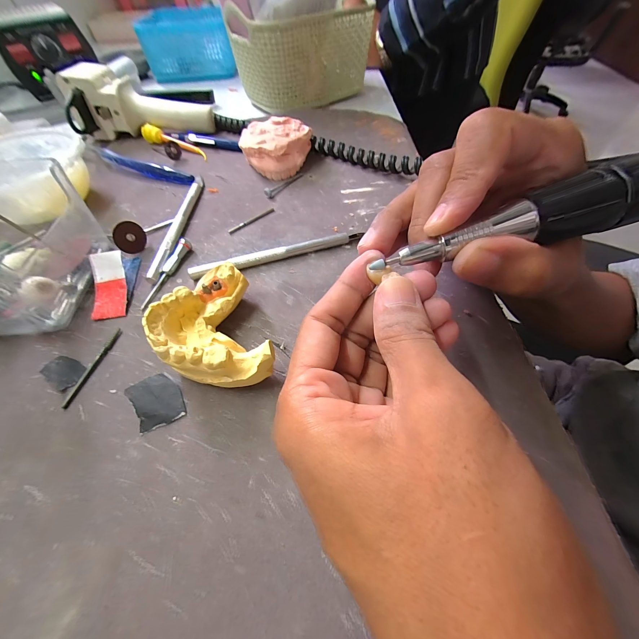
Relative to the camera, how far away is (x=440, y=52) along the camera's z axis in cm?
41.2

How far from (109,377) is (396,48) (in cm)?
56.2

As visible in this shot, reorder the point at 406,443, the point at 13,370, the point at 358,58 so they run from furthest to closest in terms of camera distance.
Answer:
the point at 358,58, the point at 13,370, the point at 406,443

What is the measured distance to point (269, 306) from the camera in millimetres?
177

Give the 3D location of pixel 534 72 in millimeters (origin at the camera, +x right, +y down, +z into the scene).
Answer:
(1309, -1505, 1656)

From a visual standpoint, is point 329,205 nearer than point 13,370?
No

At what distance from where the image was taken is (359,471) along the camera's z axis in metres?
0.070

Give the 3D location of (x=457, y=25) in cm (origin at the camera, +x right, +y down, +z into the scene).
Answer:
(19.2, -40.9, 37.8)

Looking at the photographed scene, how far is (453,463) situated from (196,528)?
0.369ft

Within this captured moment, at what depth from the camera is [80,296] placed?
18.0 centimetres

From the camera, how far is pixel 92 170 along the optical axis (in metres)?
0.290

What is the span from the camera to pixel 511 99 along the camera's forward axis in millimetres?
1730

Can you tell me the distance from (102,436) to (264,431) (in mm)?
82

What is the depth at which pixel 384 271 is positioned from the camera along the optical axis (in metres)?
0.116

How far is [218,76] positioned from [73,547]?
57.4 cm

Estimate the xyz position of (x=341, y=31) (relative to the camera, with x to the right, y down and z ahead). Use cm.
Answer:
(2.4, -31.7, 29.9)

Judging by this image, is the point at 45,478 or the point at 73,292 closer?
the point at 45,478

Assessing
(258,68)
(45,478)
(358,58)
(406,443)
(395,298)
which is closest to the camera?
(406,443)

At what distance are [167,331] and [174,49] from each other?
0.506 metres

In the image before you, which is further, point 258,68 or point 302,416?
point 258,68

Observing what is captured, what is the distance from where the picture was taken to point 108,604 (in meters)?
0.102

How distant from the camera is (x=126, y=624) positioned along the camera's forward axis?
99 millimetres

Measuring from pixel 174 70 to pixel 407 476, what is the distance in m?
0.603
